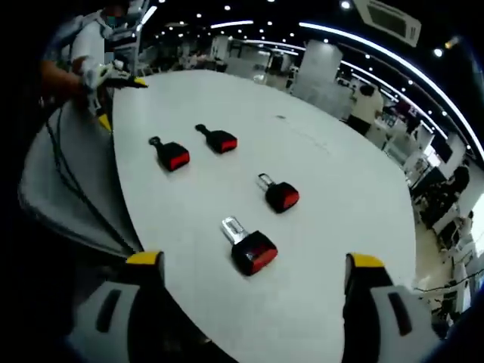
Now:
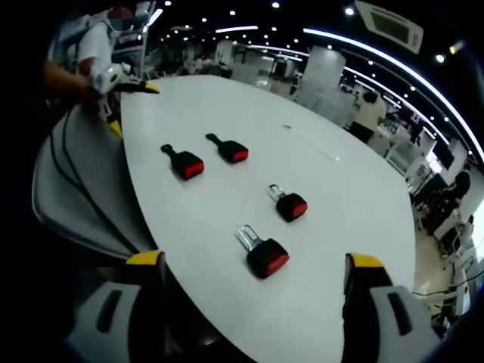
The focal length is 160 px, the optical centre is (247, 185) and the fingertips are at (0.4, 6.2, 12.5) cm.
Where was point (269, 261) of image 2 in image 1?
[255, 256]
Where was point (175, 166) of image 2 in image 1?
[161, 158]
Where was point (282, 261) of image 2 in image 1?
[270, 256]
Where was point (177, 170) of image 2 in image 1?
[163, 161]
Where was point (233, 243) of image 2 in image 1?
[217, 236]
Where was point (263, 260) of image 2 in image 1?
[248, 255]
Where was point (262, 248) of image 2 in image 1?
[247, 241]
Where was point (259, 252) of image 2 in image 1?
[244, 246]
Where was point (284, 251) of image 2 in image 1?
[272, 245]
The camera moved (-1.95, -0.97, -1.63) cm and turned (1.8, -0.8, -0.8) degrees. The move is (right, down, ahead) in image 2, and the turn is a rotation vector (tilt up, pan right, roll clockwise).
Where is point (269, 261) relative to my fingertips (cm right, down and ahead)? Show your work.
In image 1: (255, 256)
Lens distortion: too large to triangulate
Estimated depth ≈ 20.2 cm
Right of the camera ≈ 3.1 cm
Down from the camera ≈ 10.5 cm
From the fingertips = (right, down, depth) - fingertips = (3.1, 10.5, 20.2) - (0.4, 6.2, 12.5) = (2.7, 4.3, 7.7) cm
Between the fingers? no
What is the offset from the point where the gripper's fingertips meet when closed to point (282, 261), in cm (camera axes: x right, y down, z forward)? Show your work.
In image 1: (270, 256)
Lens distortion: too large to triangulate
Estimated depth ≈ 20.8 cm
Right of the camera ≈ 5.0 cm
Down from the camera ≈ 11.0 cm
From the fingertips = (right, down, depth) - fingertips = (5.0, 11.0, 20.8) - (0.4, 6.2, 12.5) = (4.6, 4.8, 8.3) cm
Between the fingers? no
